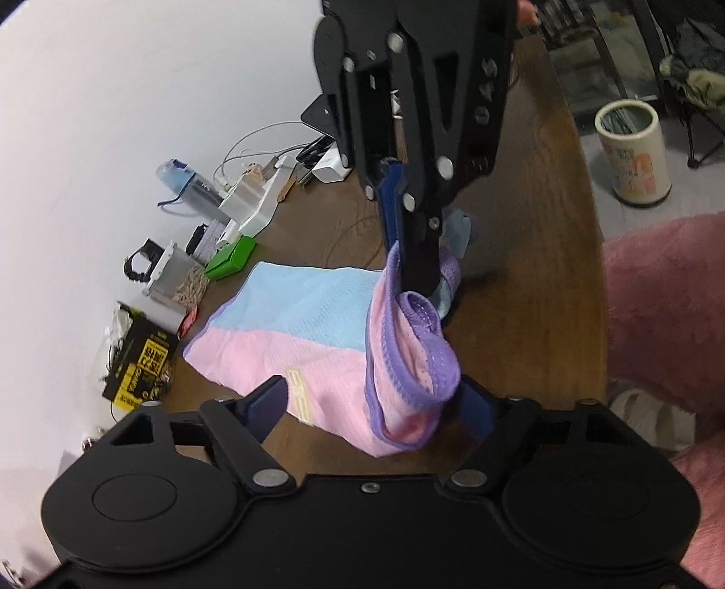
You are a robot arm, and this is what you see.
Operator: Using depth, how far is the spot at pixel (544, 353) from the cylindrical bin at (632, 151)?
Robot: 958 mm
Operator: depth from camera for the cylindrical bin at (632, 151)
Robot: 674 mm
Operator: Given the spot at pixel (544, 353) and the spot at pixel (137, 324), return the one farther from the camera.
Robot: The spot at pixel (137, 324)
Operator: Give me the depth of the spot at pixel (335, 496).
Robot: 55 mm
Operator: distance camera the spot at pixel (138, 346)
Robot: 557 mm
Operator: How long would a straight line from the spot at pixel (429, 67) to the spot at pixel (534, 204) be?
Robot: 125 mm
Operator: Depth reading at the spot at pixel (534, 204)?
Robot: 178 mm
